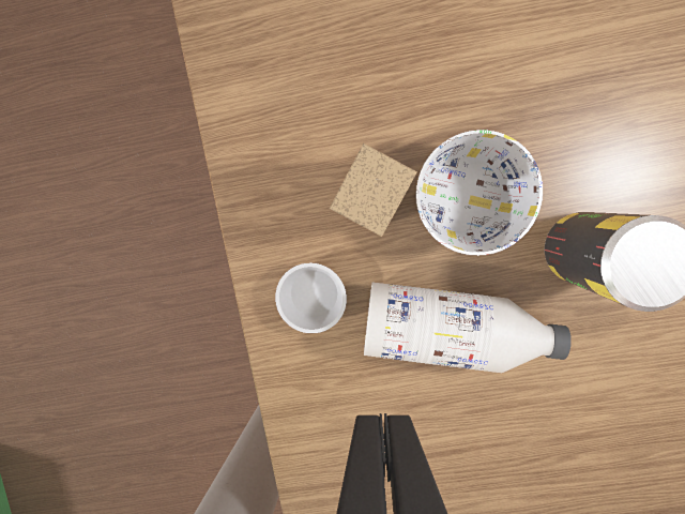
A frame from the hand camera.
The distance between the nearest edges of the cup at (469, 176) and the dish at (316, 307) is 9.2 centimetres.
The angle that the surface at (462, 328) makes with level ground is 16°.
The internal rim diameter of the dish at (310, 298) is 5.9 centimetres.
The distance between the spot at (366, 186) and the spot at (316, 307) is 18.3 centimetres.
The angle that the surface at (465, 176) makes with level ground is 0°.
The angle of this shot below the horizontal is 82°.
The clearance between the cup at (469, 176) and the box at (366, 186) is 0.6 centimetres.
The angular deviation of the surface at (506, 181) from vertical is 15°.
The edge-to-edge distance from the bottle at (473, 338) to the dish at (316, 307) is 2.1 centimetres.
